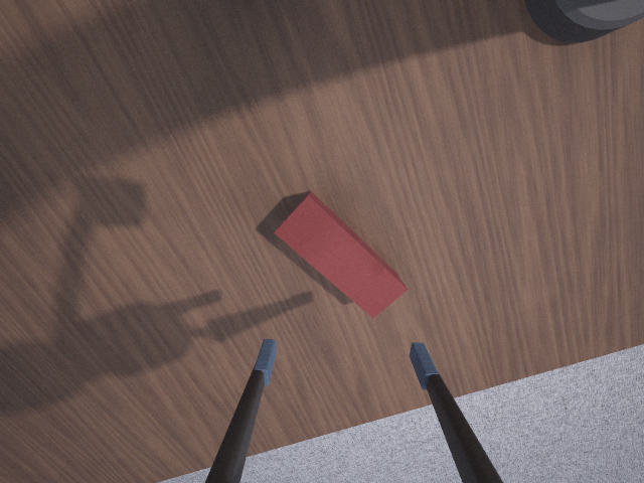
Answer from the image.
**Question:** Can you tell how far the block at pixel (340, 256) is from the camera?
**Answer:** 17.7 centimeters.

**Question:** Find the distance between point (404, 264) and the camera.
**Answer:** 21.1 centimeters.

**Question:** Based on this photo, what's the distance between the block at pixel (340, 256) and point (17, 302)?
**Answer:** 30.2 centimeters.

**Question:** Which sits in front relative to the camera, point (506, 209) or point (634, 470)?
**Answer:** Point (506, 209).

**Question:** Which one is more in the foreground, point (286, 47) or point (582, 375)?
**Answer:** Point (286, 47).

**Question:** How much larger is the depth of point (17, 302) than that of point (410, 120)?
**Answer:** 4.9 centimeters.

